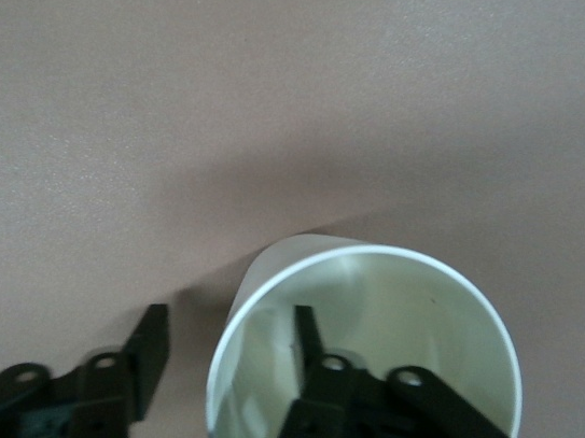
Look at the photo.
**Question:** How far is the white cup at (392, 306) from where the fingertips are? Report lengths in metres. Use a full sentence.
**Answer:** The straight-line distance between the gripper tips and the white cup at (392, 306) is 0.068 metres.

